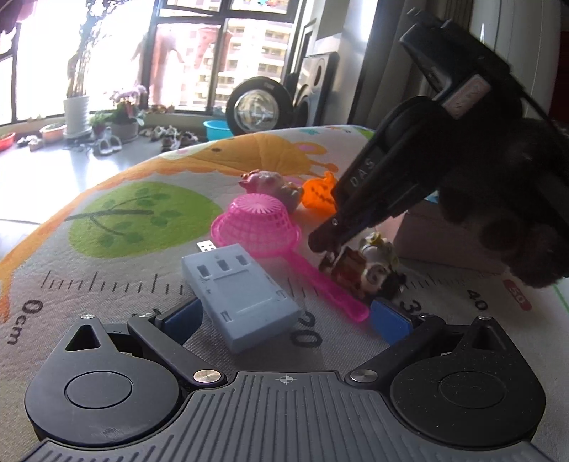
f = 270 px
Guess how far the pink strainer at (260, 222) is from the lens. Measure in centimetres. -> 21.5cm
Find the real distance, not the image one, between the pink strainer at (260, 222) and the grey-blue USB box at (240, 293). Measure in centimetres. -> 7.2cm
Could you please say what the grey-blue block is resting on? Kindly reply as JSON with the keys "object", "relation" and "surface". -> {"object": "grey-blue block", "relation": "on", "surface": "printed mat"}
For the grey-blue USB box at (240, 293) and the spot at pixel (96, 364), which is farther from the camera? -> The grey-blue USB box at (240, 293)
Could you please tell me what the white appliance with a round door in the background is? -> A washing machine
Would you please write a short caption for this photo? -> Robot gripper over a table of small objects
